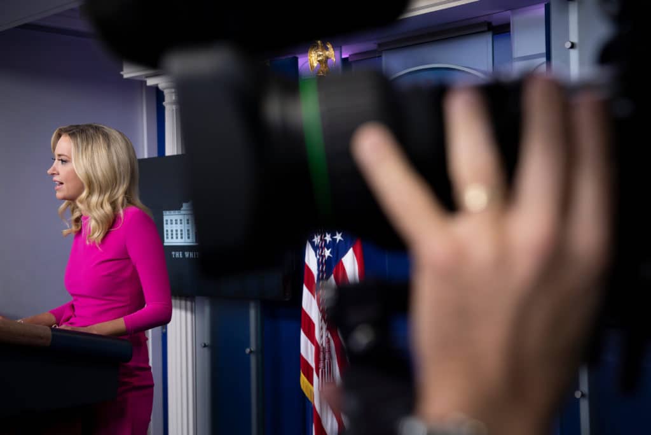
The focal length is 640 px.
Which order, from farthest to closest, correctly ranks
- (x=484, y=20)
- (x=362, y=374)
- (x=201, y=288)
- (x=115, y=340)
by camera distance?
1. (x=201, y=288)
2. (x=484, y=20)
3. (x=115, y=340)
4. (x=362, y=374)

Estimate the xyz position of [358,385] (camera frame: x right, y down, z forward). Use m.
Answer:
(0.02, 0.11, 0.43)

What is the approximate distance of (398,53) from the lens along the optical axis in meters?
2.82

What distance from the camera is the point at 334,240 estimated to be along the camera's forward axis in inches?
112

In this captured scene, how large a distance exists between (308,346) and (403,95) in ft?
8.28

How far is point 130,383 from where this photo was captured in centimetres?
175

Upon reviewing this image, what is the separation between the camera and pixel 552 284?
359 mm

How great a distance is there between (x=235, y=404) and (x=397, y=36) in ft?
6.42

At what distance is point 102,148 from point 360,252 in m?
1.22

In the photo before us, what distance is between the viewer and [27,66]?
136 inches

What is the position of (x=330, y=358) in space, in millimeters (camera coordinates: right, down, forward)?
(23, 608, 2773)

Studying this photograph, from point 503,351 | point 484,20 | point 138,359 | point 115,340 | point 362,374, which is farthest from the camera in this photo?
point 484,20

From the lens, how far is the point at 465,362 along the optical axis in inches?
13.9

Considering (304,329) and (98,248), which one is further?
(304,329)

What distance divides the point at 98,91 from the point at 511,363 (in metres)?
3.87

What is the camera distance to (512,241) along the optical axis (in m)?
0.36

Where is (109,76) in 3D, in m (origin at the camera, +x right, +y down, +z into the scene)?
(-1.31, -0.85, 3.89)

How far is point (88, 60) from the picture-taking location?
12.4 ft

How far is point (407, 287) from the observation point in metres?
0.46

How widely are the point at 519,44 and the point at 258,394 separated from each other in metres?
2.01

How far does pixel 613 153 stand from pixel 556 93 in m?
0.05

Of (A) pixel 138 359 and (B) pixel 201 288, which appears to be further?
(B) pixel 201 288

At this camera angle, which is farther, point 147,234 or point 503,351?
point 147,234
